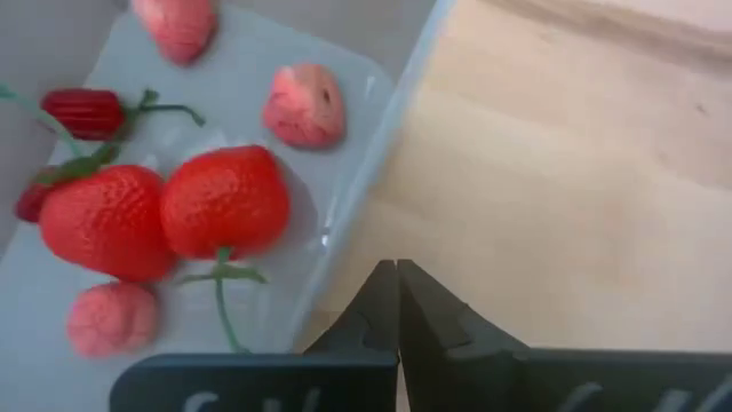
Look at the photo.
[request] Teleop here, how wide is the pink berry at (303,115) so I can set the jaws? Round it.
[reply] 3 cm.
